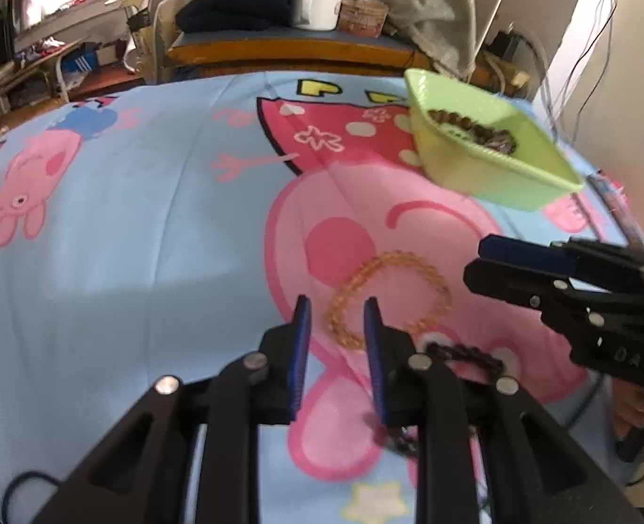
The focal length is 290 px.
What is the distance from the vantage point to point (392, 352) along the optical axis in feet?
0.28

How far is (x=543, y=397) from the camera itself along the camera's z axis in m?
0.12

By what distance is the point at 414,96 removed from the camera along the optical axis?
0.641 ft

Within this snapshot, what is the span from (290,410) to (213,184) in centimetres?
15.6

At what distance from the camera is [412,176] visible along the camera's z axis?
0.699 ft

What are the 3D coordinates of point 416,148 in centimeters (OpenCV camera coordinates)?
(8.6, -10.3, 24.0)

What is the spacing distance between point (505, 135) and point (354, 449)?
13.99 inches

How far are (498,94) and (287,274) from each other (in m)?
0.58

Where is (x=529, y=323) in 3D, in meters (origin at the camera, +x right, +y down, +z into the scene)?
(0.133, 0.043, 0.150)

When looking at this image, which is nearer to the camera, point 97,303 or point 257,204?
point 97,303

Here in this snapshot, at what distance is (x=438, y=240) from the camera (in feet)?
0.58

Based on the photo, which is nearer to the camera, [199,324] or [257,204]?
[199,324]

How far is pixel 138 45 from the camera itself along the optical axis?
0.71 m

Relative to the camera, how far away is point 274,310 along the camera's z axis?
0.14 metres

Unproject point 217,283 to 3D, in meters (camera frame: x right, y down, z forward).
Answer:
(-0.053, 0.012, 0.142)

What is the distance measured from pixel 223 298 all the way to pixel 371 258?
3.29 inches

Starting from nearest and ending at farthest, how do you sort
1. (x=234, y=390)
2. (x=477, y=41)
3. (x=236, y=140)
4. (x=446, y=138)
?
(x=234, y=390), (x=446, y=138), (x=236, y=140), (x=477, y=41)

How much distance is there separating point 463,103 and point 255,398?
347mm

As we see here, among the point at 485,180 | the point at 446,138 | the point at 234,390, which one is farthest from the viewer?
the point at 485,180

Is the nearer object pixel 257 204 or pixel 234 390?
pixel 234 390

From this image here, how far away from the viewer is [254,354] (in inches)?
3.33

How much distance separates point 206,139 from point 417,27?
1.363ft

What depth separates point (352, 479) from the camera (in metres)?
0.10
